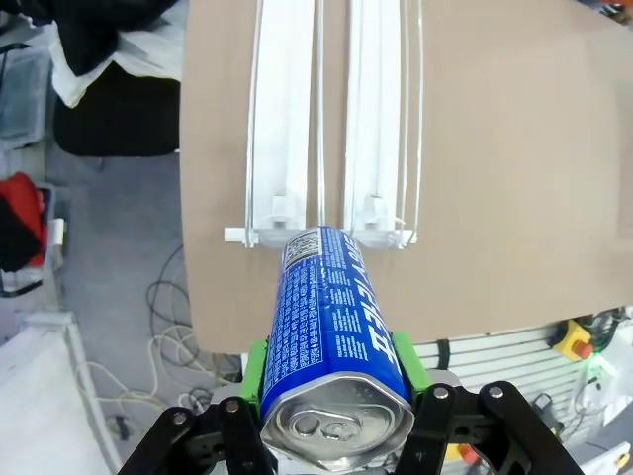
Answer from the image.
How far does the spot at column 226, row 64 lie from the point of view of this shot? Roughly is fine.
0.39 metres or so.
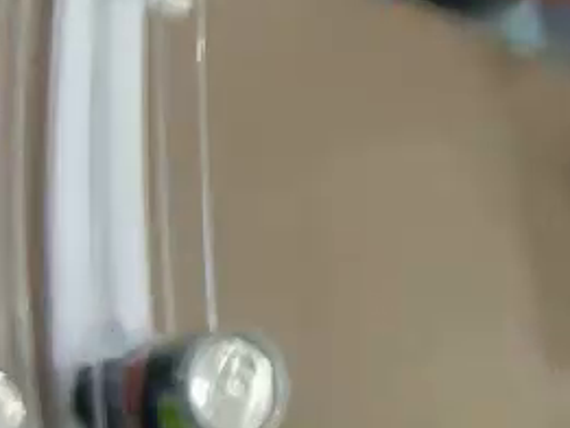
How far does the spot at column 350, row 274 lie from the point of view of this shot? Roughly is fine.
0.60 metres or so.
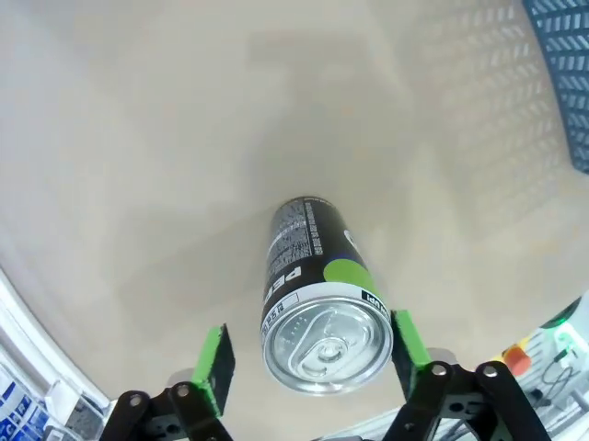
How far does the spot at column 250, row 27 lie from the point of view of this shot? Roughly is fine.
0.19 metres or so.
